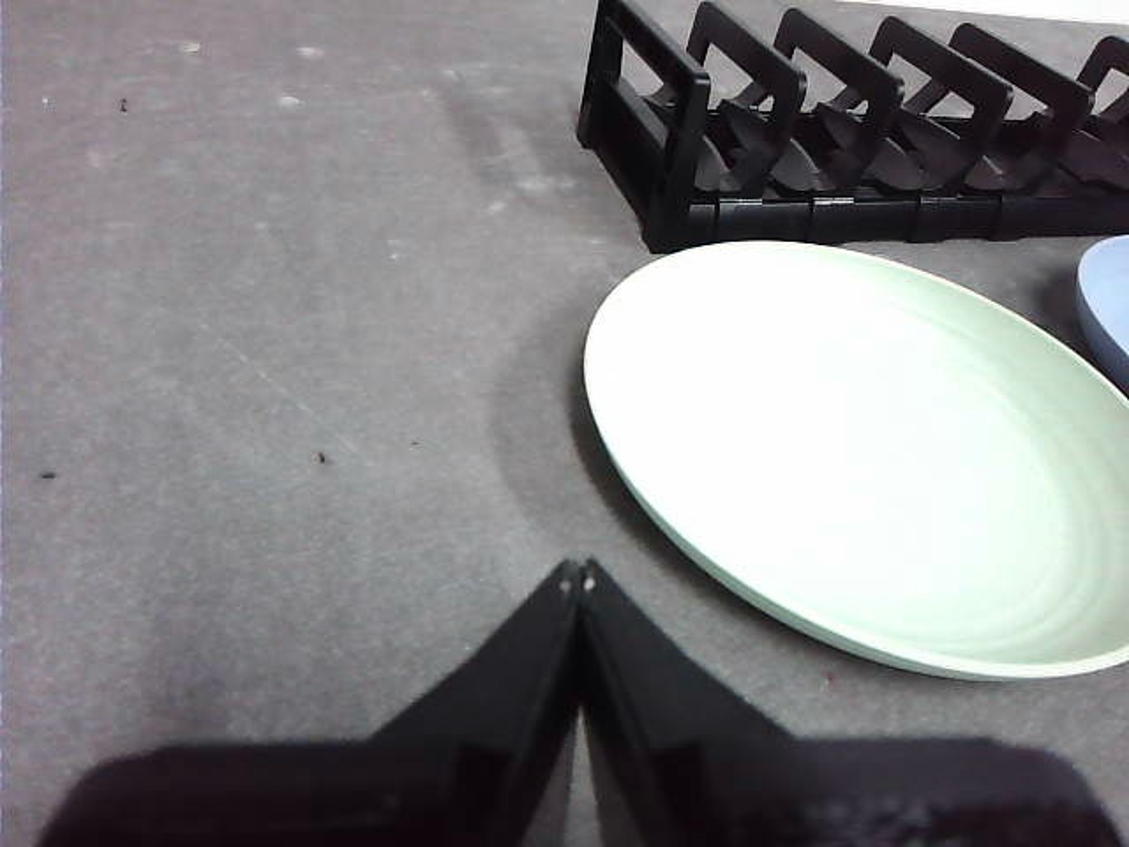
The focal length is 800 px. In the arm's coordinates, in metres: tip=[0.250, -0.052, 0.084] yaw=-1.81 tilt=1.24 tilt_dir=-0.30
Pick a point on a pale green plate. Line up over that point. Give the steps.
Pale green plate: at (875, 450)
Where the gripper would land: (527, 799)
Gap right in the picture ≈ 0.117 m
Gap up in the picture ≈ 0.126 m
Picture right, in the arm's axes = (cos(yaw), sin(yaw)) = (cos(-1.81), sin(-1.81)) = (-0.237, -0.972)
Picture up, in the arm's axes = (-sin(yaw), cos(yaw)) = (0.972, -0.237)
Move = gap right × picture right + gap up × picture up = 0.117 × (-0.237, -0.972) + 0.126 × (0.972, -0.237) = (0.095, -0.144) m
Target = tip + move = (0.250, -0.052) + (0.095, -0.144) = (0.345, -0.196) m
Distance to move = √(0.095² + (-0.144)²) = 0.173 m
Lined up before moving (within 0.02 m)? 0.173 ≥ 0.02, so no
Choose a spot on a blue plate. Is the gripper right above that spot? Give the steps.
Blue plate: at (1103, 269)
Where the gripper would land: (527, 799)
Gap right in the picture ≈ 0.261 m
Gap up in the picture ≈ 0.255 m
Picture right, in the arm's axes = (cos(yaw), sin(yaw)) = (cos(-1.81), sin(-1.81)) = (-0.237, -0.972)
Picture up, in the arm's axes = (-sin(yaw), cos(yaw)) = (0.972, -0.237)
Move = gap right × picture right + gap up × picture up = 0.261 × (-0.237, -0.972) + 0.255 × (0.972, -0.237) = (0.186, -0.314) m
Target = tip + move = (0.250, -0.052) + (0.186, -0.314) = (0.436, -0.366) m
Distance to move = √(0.186² + (-0.314)²) = 0.365 m
Lined up (within 0.02 m)? 0.365 ≥ 0.02, so no
